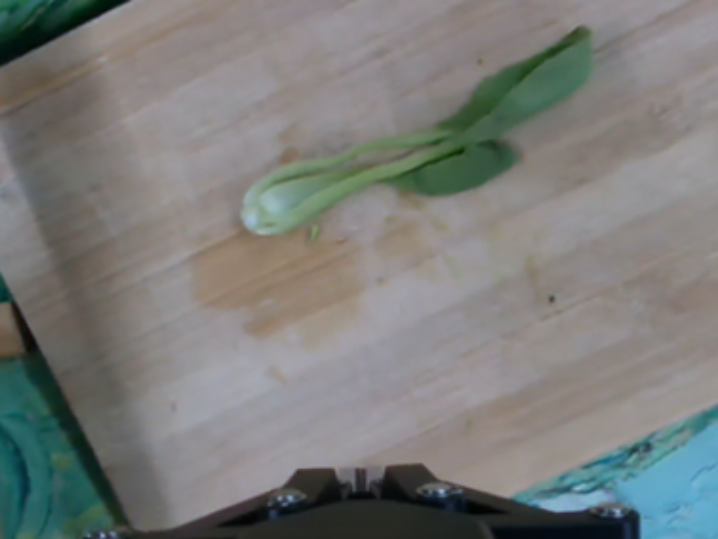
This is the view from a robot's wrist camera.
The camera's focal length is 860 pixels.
> For this image, determine the depth of the surface at (279, 153).
Approximately 32.5 centimetres.
> What's the depth to the surface at (589, 317)?
I'd say 32.4 centimetres.
> How much distance separates the camera from the surface at (621, 25)?
It's about 31.3 centimetres away.
> Depth estimate for the surface at (661, 271), please.
About 32.1 centimetres.
